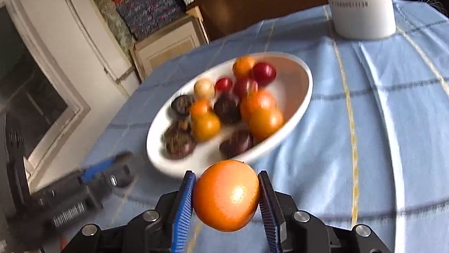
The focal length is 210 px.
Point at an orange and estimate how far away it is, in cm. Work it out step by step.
Pixel: (226, 192)
Edge pixels: (196, 182), (257, 207)
Apparent span = √((257 - 196)² + (207 - 182)²) = 66 px
True span ≈ 3.4 cm
Distance = focal length · true span / apparent span = 210 · 3.4 / 66 = 10.8 cm
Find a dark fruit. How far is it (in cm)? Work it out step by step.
Pixel: (241, 141)
Edge pixels: (222, 153), (250, 134)
Apparent span = √((250 - 222)² + (153 - 134)²) = 34 px
True span ≈ 3.7 cm
Distance = focal length · true span / apparent span = 210 · 3.7 / 34 = 22.9 cm
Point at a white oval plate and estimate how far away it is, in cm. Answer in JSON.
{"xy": [291, 89], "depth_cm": 28.2}
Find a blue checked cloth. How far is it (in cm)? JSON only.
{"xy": [399, 125], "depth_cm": 17.0}
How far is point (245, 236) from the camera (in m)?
0.174
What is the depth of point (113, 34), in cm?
135.0
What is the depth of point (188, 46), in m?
1.265
